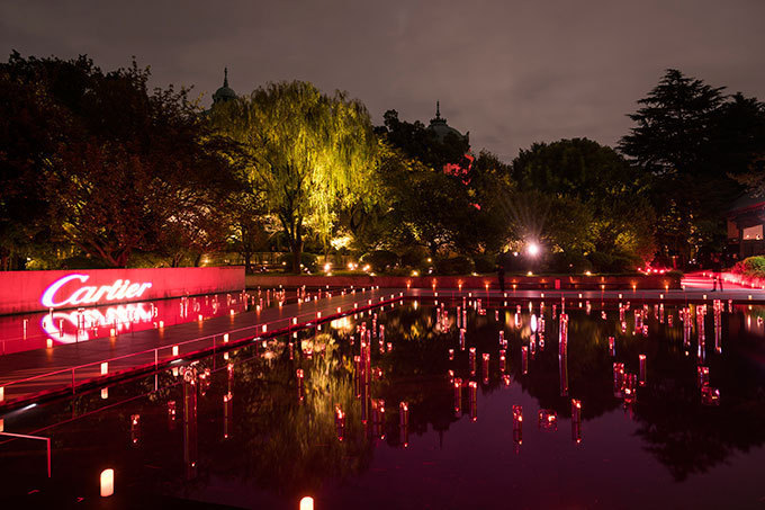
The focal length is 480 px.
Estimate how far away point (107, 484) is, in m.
4.21
